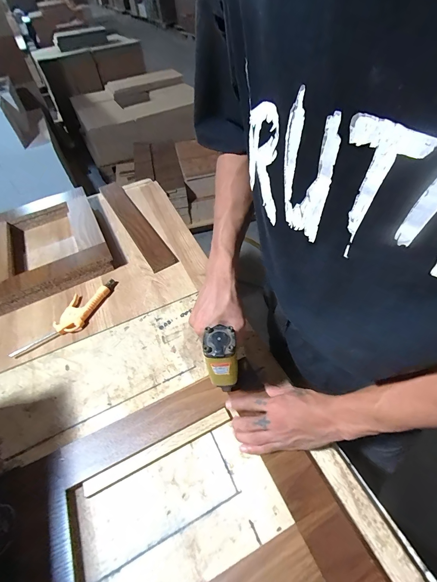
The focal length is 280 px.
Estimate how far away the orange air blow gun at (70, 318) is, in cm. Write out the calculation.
Edge pixels: (9, 356), (118, 282)
Actual size ≈ 28.5 cm
Apparent size = √((118 - 9)² + (356 - 282)²) = 132 px
Distance from the camera = focal length × actual size / apparent size = 280 × 28.5 / 132 = 60.5 cm
